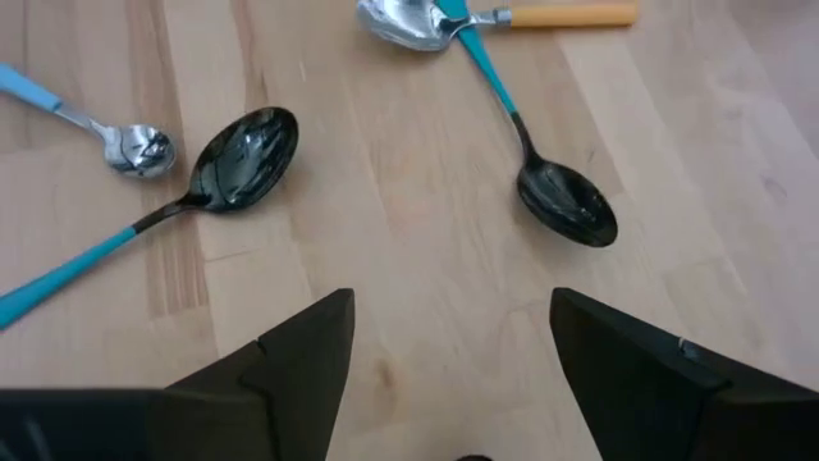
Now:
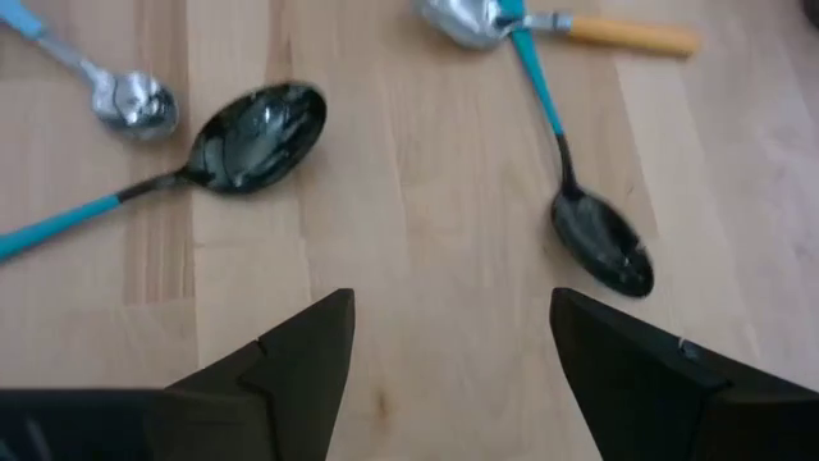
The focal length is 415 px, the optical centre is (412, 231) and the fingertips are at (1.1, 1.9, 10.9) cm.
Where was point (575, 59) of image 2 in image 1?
[520, 46]
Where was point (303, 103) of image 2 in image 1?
[276, 123]
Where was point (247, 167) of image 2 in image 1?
[238, 185]
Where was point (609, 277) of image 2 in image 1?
[577, 233]
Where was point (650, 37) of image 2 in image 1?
[590, 15]
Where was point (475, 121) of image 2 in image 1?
[436, 115]
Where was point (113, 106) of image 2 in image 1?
[120, 154]
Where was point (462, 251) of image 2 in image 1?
[440, 232]
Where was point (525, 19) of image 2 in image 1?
[470, 19]
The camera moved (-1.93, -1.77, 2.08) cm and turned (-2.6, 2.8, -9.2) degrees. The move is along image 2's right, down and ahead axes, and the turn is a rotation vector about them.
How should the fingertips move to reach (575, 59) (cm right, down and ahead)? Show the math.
In image 1: (520, 46)
Lens distortion: small
Without the rotation = (520, 46) rotated by (2.6, -2.8, 9.2) degrees = (530, 44)
Disparity in x = 530 - 575 = -45 px
Pixels from centre = 530 - 412 = 118 px
Depth = (focal length * move right - pixels from centre * move ahead) / disparity = (415 * (-1.93) - 118 * 2.08) / (-45) = (-800.95 - 245.44) / (-45) = -1046.39 / (-45) = 23.3 cm
Right of the camera: about 9.3 cm
Down from the camera: about -9.7 cm
Offset = (right, down, depth) - fingertips = (9.3, -9.7, 23.3) - (1.1, 1.9, 10.9) = (8.2, -11.6, 12.4) cm
Between the fingers? no
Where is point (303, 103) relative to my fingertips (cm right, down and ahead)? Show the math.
In image 1: (276, 123)
Lens distortion: small
Without the rotation = (276, 123) rotated by (2.6, -2.8, 9.2) degrees = (272, 78)
Disparity in x = 272 - 303 = -31 px
Pixels from centre = 272 - 412 = -140 px
Depth = (focal length * move right - pixels from centre * move ahead) / disparity = (415 * (-1.93) - (-140) * 2.08) / (-31) = (-800.95 - (-291.2)) / (-31) = -509.75 / (-31) = 16.4 cm
Right of the camera = (x - centre x) * depth / focal length = (303 - 412) * 16.4 / 415 = -4.3 cm
Down from the camera = (y - centre y) * depth / focal length = (103 - 231) * 16.4 / 415 = -5.1 cm
Offset = (right, down, depth) - fingertips = (-4.3, -5.1, 16.4) - (1.1, 1.9, 10.9) = (-5.4, -7.0, 5.5) cm
Between the fingers? no
